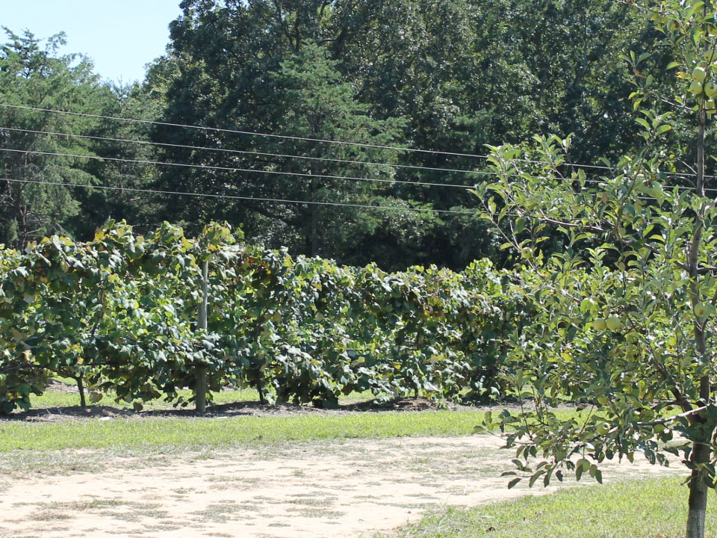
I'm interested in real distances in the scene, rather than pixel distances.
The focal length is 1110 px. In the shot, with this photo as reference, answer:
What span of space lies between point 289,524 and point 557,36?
168 feet

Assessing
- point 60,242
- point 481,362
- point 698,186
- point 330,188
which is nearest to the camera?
point 698,186

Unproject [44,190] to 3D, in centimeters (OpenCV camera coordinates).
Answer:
(-1440, -358, 4967)

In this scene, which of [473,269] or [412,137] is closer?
[473,269]

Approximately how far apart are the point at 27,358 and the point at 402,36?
40.7m

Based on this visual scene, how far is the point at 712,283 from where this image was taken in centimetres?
610

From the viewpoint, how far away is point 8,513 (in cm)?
817

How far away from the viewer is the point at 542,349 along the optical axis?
666cm

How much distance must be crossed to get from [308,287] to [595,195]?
11403 mm

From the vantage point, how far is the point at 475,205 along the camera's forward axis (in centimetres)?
5019

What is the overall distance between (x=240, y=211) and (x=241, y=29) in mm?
8565

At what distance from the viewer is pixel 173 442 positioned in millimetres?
12624

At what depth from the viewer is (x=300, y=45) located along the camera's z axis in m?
51.2

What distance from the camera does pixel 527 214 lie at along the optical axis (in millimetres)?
6565

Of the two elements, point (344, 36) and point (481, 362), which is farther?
point (344, 36)

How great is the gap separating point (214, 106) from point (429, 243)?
41.1 ft

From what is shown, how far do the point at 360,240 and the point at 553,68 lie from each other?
13538mm

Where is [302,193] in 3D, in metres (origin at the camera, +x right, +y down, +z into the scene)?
(-2.53, -3.40, 49.97)

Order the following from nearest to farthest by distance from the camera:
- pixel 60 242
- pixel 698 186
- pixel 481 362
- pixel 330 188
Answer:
1. pixel 698 186
2. pixel 60 242
3. pixel 481 362
4. pixel 330 188

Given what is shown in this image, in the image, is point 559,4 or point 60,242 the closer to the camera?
point 60,242

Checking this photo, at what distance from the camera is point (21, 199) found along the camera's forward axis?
49726 millimetres

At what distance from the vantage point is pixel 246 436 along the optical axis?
13.5 m

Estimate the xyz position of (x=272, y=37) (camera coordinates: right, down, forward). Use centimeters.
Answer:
(-400, -1071, 5096)
